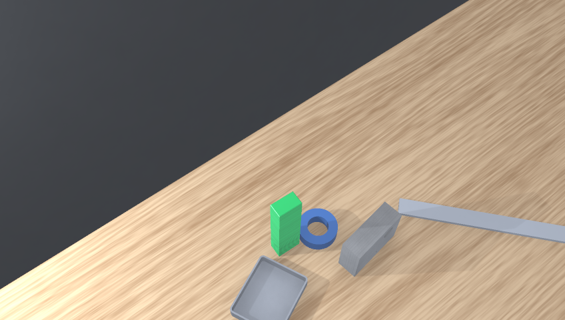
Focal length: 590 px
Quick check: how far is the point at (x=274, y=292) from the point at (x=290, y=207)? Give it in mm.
149 mm

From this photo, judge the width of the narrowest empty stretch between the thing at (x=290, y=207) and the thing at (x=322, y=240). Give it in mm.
5 mm

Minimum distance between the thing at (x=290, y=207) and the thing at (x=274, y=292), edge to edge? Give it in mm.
15 mm

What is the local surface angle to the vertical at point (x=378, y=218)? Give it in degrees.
90 degrees

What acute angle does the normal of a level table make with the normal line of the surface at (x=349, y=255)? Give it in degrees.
89 degrees

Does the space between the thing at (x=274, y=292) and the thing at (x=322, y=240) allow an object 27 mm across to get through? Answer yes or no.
yes

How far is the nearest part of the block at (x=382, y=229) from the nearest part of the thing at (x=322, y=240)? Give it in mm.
27 mm

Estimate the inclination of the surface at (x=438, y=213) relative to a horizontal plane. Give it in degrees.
0 degrees

